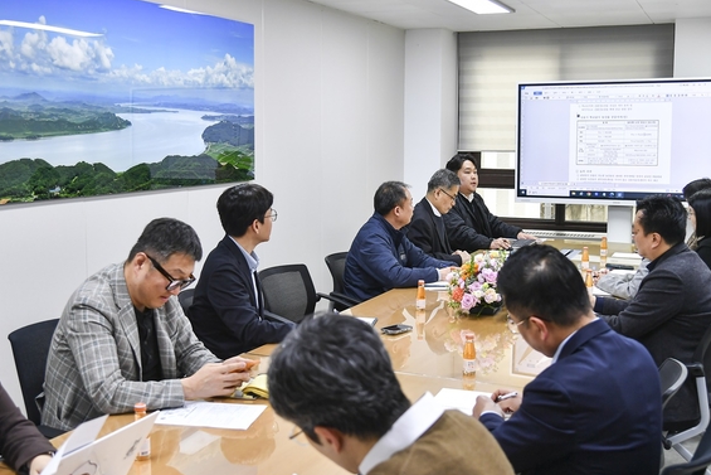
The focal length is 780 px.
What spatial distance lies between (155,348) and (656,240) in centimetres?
238

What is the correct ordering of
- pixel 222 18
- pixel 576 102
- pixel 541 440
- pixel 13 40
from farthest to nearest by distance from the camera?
pixel 576 102, pixel 222 18, pixel 13 40, pixel 541 440

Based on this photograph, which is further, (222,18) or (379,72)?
(379,72)

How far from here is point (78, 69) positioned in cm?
443

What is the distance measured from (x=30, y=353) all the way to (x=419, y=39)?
6362 millimetres

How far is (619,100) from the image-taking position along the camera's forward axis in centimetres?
749

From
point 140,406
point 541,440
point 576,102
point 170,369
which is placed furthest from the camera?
point 576,102

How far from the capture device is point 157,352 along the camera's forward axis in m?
3.07

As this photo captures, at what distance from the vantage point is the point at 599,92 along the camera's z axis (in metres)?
7.55

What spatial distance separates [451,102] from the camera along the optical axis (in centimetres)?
873

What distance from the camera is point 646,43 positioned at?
8060mm

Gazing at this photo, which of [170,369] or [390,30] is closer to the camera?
[170,369]

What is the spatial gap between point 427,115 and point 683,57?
8.78ft

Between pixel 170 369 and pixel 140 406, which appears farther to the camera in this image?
pixel 170 369

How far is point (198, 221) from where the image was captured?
5.56 metres

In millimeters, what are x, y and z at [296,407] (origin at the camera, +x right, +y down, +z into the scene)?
(-108, 312, 1441)

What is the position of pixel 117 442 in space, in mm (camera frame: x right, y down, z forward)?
(-592, 510, 1967)

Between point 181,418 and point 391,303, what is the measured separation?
7.02 ft

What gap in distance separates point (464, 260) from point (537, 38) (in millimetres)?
3472

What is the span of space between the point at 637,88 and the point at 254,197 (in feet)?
16.4

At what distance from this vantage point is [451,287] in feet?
14.2

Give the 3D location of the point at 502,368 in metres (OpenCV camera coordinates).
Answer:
(0.62, 0.55, 3.26)

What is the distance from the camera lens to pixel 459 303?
4.23 meters
